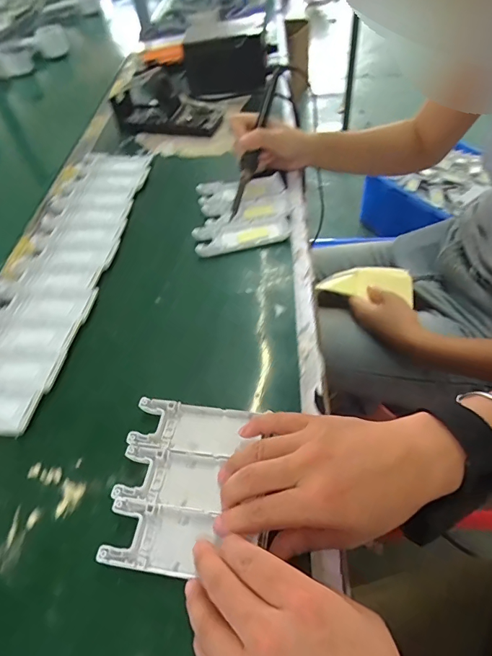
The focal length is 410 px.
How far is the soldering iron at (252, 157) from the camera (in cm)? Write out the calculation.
Edges: (282, 65), (231, 217)
Physical span across the line of sight ≈ 19.3 cm
Span in the image = √((282 - 231)² + (217 - 65)²) = 160 px
Distance from the camera = focal length · physical span / span in the image = 410 · 19.3 / 160 = 49.5 cm
